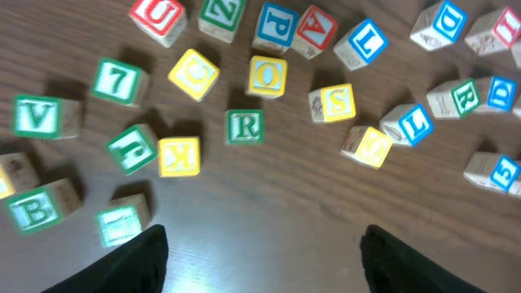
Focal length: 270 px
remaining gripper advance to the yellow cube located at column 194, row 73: 5.6 in
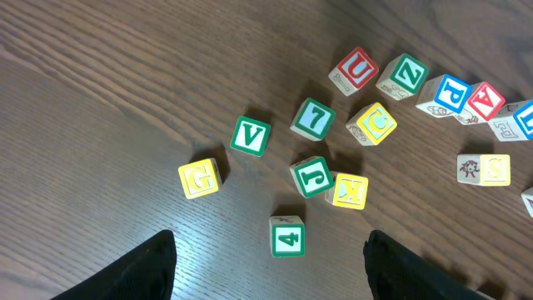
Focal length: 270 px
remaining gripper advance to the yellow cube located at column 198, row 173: 5.4 in
